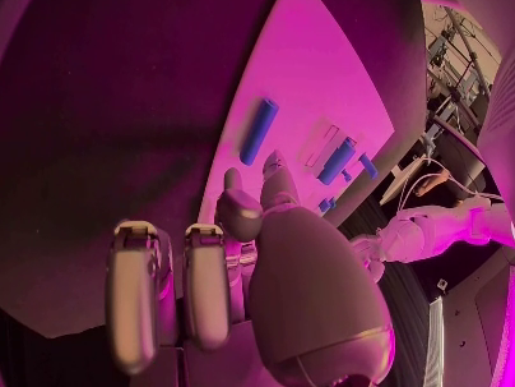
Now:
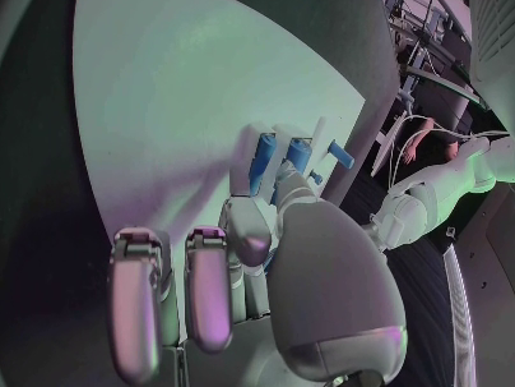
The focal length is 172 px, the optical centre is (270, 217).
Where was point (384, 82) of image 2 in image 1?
[412, 120]
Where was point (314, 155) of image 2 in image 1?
[354, 156]
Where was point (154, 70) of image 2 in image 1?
[299, 55]
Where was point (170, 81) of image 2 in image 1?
[303, 66]
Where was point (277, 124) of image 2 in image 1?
[338, 123]
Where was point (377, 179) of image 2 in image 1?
[384, 209]
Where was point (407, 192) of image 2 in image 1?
[411, 219]
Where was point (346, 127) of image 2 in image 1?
[374, 147]
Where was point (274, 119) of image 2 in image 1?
[338, 119]
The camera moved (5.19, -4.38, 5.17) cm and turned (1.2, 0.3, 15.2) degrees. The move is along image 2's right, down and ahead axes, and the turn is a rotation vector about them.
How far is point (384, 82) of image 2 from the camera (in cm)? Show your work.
Match in image 1: (412, 120)
Lens distortion: too large to triangulate
Depth ≈ 31.8 cm
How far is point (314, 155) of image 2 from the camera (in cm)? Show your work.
Match in image 1: (354, 156)
Lens distortion: too large to triangulate
Depth ≈ 23.1 cm
